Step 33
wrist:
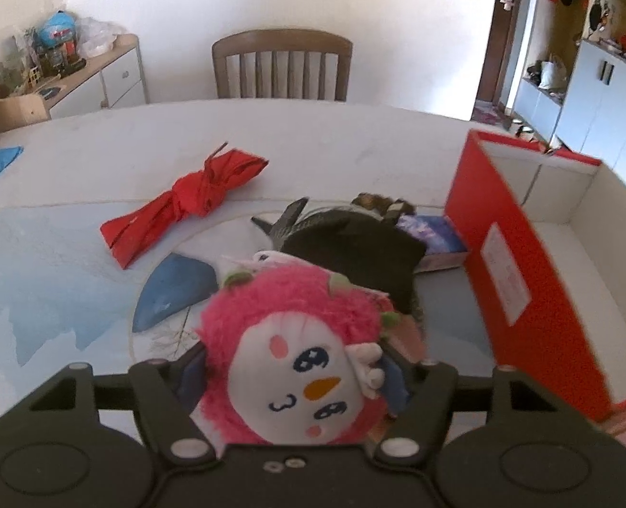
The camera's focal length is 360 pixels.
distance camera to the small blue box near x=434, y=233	29cm
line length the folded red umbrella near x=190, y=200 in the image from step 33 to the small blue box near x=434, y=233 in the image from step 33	21cm
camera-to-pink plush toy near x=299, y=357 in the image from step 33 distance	12cm
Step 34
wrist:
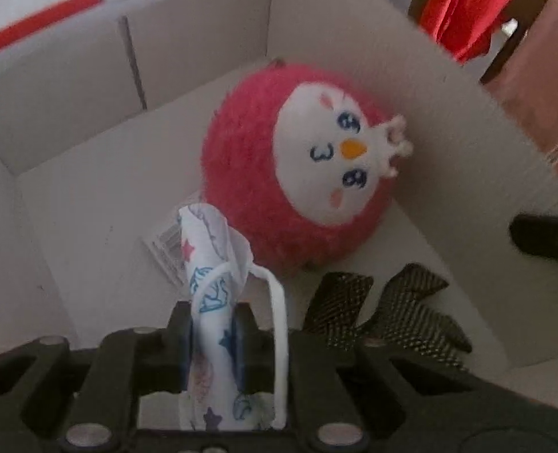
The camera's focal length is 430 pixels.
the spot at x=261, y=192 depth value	16cm
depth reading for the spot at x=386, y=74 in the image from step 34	18cm
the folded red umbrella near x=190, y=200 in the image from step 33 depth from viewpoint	30cm
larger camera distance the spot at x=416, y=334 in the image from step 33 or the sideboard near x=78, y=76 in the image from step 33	the sideboard near x=78, y=76 in the image from step 33
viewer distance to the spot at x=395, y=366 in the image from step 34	9cm
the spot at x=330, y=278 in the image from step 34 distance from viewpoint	19cm
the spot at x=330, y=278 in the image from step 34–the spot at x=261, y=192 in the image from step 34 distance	6cm
